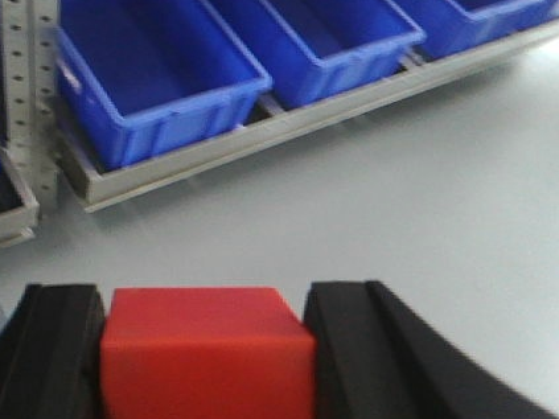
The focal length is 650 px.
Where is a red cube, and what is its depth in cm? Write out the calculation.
Pixel: (208, 380)
Edge pixels: (102, 388), (313, 388)
Size in the image = 313 - 102 = 211 px
True size ~ 3.3 cm
Distance = focal length * true size / size in the image = 650 * 3.3 / 211 = 10.2 cm
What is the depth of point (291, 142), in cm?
176.6
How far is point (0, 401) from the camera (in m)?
0.088
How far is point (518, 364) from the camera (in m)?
1.319
